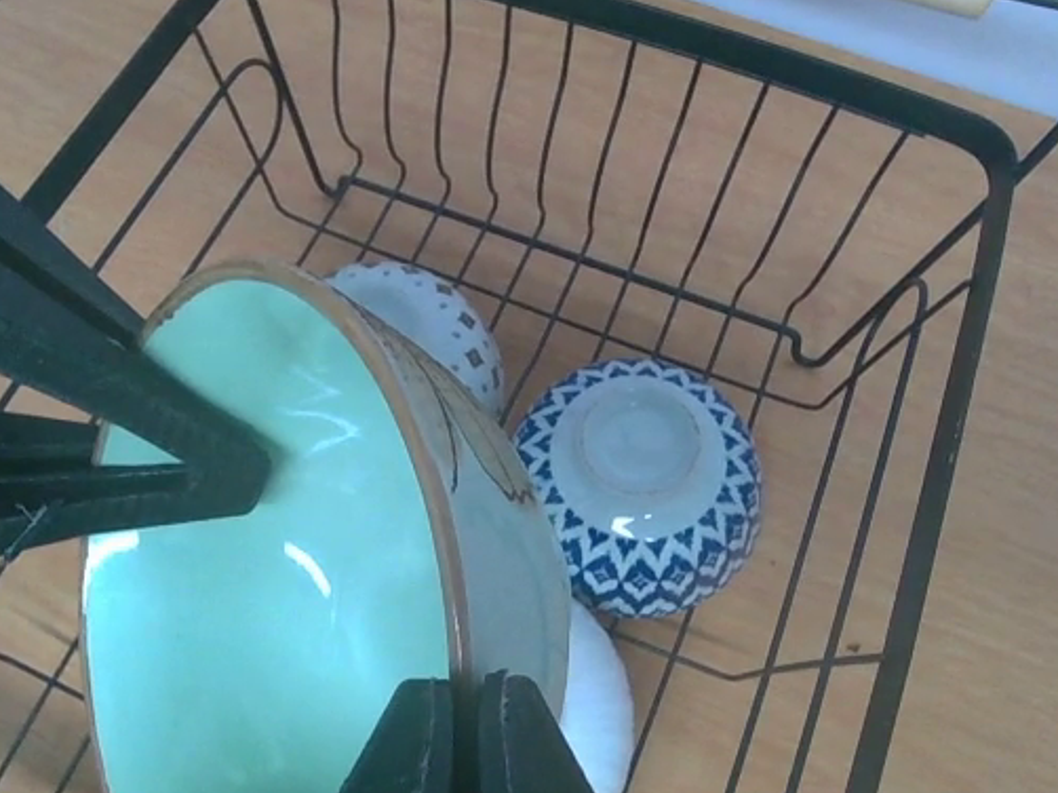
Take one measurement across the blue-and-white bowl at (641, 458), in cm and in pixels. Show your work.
Physical span ~ 10.7 cm
Edge pixels: (602, 362), (697, 602)
Span in pixels = sqrt((697 - 602)**2 + (602 - 362)**2) = 258 px
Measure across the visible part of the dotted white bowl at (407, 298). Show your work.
Physical span ~ 8.0 cm
Edge pixels: (364, 263), (502, 375)
Span in pixels = sqrt((502 - 364)**2 + (375 - 263)**2) = 178 px
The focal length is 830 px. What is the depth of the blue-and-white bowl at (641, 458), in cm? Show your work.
Distance from the camera = focal length * physical span / span in pixels = 830 * 10.7 / 258 = 34.4 cm
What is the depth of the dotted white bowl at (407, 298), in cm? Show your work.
Distance from the camera = focal length * physical span / span in pixels = 830 * 8.0 / 178 = 37.3 cm
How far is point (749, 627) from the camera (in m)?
0.373
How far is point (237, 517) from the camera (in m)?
0.182
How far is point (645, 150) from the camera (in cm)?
47.3
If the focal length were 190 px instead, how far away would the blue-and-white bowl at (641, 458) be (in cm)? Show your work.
Distance from the camera = focal length * physical span / span in pixels = 190 * 10.7 / 258 = 7.9 cm
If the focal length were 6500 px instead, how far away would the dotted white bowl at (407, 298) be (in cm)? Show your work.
Distance from the camera = focal length * physical span / span in pixels = 6500 * 8.0 / 178 = 292.1 cm
